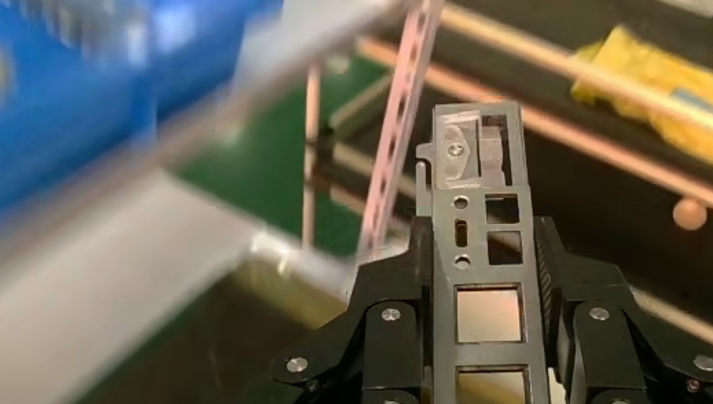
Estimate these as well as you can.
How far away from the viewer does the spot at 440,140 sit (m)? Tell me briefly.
I'd estimate 0.174 metres.

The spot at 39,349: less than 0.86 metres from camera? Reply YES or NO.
YES

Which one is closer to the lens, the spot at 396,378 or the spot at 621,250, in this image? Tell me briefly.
Closer: the spot at 396,378

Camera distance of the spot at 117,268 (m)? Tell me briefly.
Approximately 0.621 metres.

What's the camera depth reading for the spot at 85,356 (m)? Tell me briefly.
0.550 metres from the camera.

